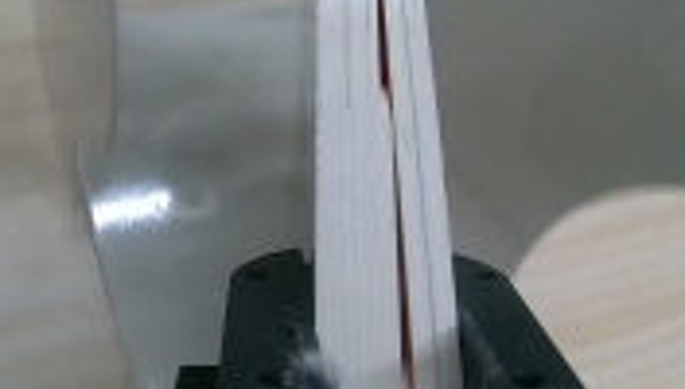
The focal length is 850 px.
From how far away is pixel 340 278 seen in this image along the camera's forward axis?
90 mm

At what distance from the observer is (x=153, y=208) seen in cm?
22.2

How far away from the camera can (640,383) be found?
0.795 ft

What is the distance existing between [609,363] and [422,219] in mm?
168

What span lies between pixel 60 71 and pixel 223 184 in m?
0.052

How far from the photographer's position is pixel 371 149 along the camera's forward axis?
0.099 meters

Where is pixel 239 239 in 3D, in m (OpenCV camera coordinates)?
(-0.028, 0.012, 0.225)

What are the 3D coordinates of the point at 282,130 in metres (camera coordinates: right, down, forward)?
(-0.018, -0.018, 0.244)

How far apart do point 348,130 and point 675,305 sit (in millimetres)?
191

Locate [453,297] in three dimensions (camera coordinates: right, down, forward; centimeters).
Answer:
(1.2, 1.1, 9.1)

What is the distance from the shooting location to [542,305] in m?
0.245

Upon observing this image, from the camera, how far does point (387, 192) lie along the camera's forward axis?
3.79 inches

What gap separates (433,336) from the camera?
3.44 inches

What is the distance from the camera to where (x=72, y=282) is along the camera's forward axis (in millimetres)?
208

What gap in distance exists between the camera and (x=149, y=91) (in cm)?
23.8
